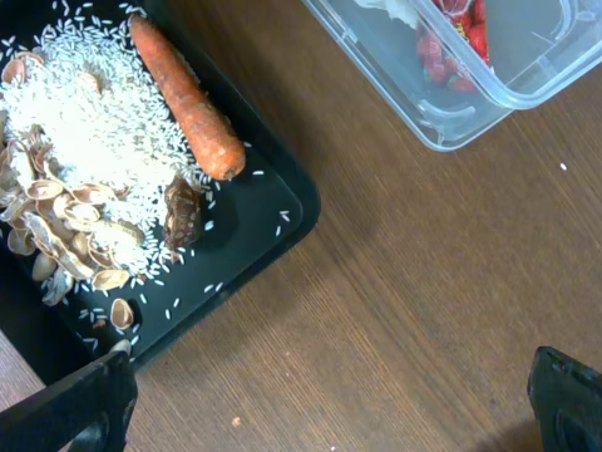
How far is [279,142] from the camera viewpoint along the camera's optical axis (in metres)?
0.270

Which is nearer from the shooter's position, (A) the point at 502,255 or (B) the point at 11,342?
(B) the point at 11,342

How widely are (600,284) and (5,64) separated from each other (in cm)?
44.7

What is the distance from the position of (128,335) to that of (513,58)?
342mm

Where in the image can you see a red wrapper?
(478, 39)

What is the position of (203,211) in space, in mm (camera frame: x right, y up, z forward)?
(-65, 10, 282)

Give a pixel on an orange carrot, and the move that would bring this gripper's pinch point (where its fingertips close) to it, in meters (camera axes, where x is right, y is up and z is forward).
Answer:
[184,93], offset (-0.081, 0.119, 0.172)

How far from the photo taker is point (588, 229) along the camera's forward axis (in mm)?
290

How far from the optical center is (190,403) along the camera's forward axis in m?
0.274

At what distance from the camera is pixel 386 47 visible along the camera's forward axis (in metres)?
0.295

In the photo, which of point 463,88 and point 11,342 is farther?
point 463,88

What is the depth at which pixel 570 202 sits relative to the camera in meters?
0.292

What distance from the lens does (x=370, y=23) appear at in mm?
297

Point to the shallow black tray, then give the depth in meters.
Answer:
(262, 239), 0.281 meters

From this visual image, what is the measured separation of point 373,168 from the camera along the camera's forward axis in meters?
0.292

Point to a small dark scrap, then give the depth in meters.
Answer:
(182, 216), 0.264 meters

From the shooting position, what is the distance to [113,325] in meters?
0.273

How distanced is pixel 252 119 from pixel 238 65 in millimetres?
56

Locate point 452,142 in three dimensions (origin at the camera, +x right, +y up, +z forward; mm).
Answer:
(111, 61, 291)

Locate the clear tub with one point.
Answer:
(523, 77)

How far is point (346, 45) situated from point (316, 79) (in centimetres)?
3.4
